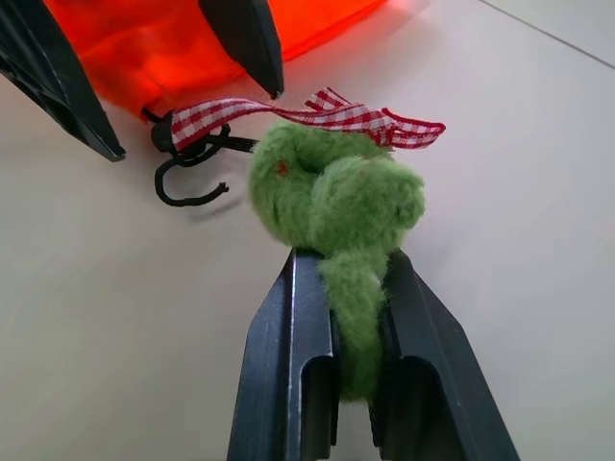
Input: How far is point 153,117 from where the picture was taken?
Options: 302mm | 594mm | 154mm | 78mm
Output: 154mm
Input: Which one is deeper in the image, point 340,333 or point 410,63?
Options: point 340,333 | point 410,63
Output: point 410,63
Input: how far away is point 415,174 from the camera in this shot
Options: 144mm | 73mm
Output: 73mm
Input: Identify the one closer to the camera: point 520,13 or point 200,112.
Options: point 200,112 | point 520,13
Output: point 200,112
